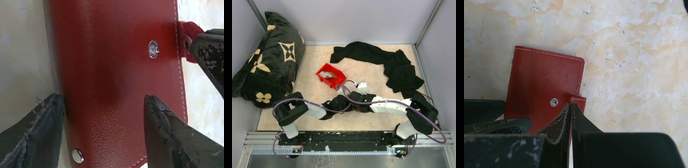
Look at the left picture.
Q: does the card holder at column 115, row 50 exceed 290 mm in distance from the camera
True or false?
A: false
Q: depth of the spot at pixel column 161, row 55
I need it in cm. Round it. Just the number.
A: 17
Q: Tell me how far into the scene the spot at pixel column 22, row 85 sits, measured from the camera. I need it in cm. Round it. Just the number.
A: 14
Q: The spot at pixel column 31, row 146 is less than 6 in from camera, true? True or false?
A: true
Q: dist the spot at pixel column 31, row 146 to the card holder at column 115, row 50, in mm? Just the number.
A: 72
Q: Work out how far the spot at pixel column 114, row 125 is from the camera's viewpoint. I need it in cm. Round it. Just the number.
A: 16
